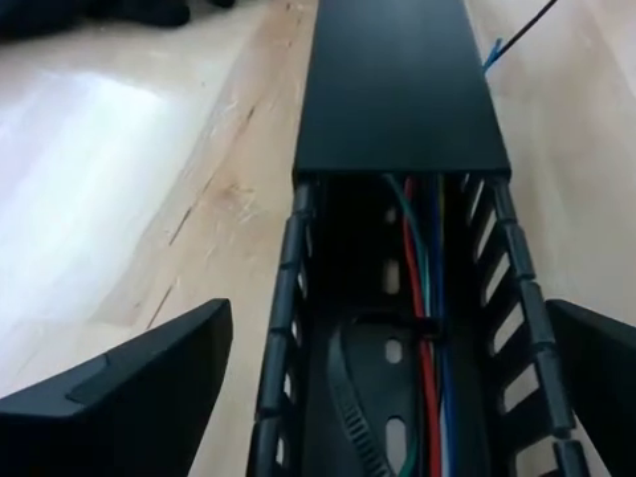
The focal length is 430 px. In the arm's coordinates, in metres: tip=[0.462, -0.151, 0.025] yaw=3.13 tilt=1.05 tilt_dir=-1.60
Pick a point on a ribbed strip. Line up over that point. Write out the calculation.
Ribbed strip: pixel (350, 396)
Where the gripper would land: (385, 346)
Error right in the image ~ -0.010 m
Error up in the image ~ -0.014 m
Image right, in the arm's axes = (cos(yaw), sin(yaw)) = (cos(3.13), sin(3.13)) = (-1.000, 0.012)
Image up, in the arm's axes = (-sin(yaw), cos(yaw)) = (-0.012, -1.000)
Move = error right * image right + error up * image up = -0.010 * (-1.000, 0.012) + (-0.014) * (-0.012, -1.000) = (0.010, 0.014) m
New position = tip + move = (0.462, -0.151) + (0.010, 0.014) = (0.472, -0.137) m
Length of the move = sqrt(0.010**2 + 0.014**2) = 0.017 m
Lined up already (within 0.02 m)? 0.017 < 0.02, so yes
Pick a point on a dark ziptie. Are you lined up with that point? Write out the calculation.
Dark ziptie: pixel (407, 325)
Where the gripper would land: (385, 346)
Error right in the image ~ 0.007 m
Error up in the image ~ 0.005 m
Image right, in the arm's axes = (cos(yaw), sin(yaw)) = (cos(3.13), sin(3.13)) = (-1.000, 0.012)
Image up, in the arm's axes = (-sin(yaw), cos(yaw)) = (-0.012, -1.000)
Move = error right * image right + error up * image up = 0.007 * (-1.000, 0.012) + 0.005 * (-0.012, -1.000) = (-0.007, -0.005) m
New position = tip + move = (0.462, -0.151) + (-0.007, -0.005) = (0.455, -0.156) m
Length of the move = sqrt((-0.007)**2 + (-0.005)**2) = 0.009 m
Lined up (within 0.02 m)? 0.009 < 0.02, so yes
